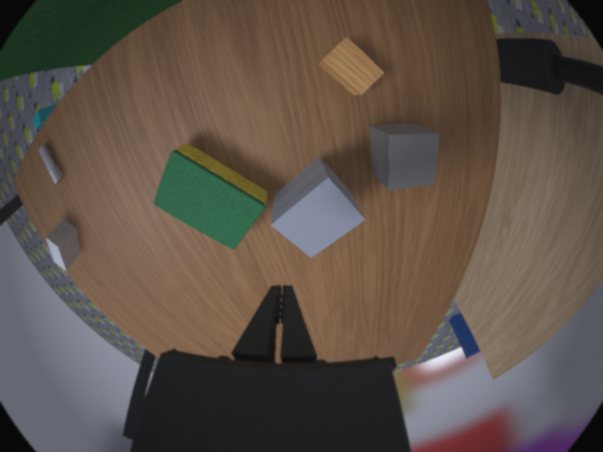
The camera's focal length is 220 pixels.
- fingertip-to-sponge near (209, 196) displacement: left: 0.071m, up: 0.026m, forward: 0.085m
- the block near (350, 67) offset from gripper (L/R): right: 0.050m
- offset from gripper axis to the block near (315, 209): right: 0.023m, up: 0.021m
